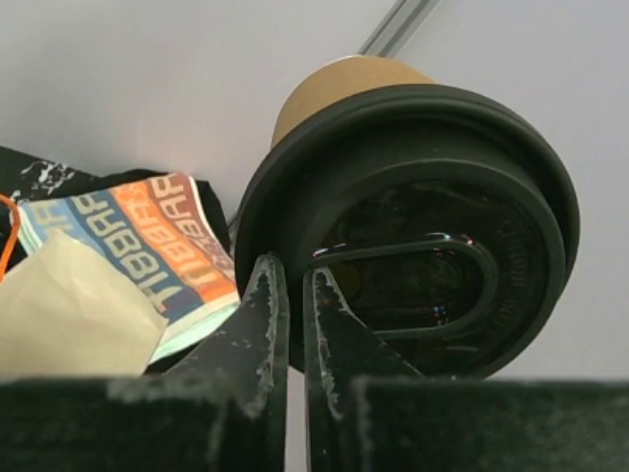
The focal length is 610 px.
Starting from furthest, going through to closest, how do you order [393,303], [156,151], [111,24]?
1. [156,151]
2. [111,24]
3. [393,303]

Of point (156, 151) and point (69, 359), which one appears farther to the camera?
point (156, 151)

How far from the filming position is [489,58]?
1.924 ft

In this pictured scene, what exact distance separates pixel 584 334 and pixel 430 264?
13.04 inches

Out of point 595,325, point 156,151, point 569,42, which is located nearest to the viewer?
point 595,325

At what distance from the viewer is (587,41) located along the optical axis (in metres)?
0.498

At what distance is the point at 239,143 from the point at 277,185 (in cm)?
73.1

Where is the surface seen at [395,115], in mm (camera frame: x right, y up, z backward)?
(18, 27, -137)

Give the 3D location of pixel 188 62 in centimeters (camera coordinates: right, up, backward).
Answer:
(-15.7, 21.7, -74.5)

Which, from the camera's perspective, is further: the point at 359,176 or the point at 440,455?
the point at 359,176

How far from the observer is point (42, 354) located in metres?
0.432

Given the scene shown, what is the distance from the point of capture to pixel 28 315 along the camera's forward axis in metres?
0.427

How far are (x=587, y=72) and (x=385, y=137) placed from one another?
0.424 metres

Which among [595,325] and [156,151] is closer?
[595,325]

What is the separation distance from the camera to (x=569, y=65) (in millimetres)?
506

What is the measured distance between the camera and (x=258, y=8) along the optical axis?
698 mm

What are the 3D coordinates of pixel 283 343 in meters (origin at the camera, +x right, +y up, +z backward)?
(-0.005, -0.017, -0.096)

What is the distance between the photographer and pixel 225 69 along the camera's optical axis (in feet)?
2.484

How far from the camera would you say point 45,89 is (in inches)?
29.45

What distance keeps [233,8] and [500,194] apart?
62.9 centimetres

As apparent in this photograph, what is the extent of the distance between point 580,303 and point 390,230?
0.347m

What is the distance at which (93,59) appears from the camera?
2.376 feet
